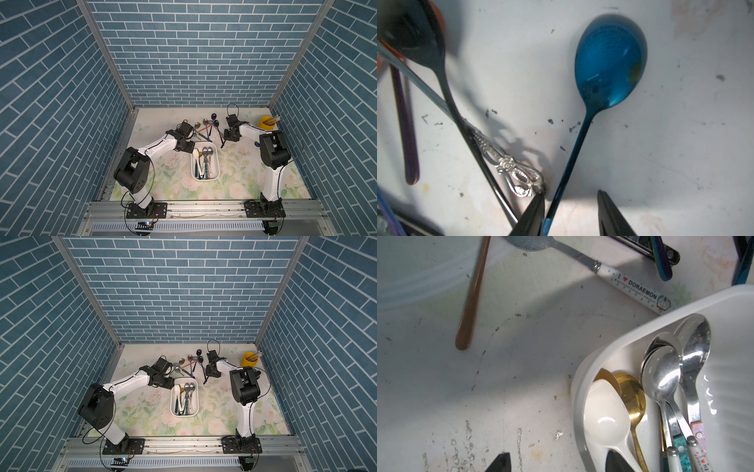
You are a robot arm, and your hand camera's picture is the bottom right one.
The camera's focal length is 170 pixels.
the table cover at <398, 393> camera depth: 0.138 m
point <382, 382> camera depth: 0.135 m
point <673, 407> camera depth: 0.173 m
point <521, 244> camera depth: 0.142 m
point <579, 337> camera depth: 0.158 m
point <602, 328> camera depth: 0.161 m
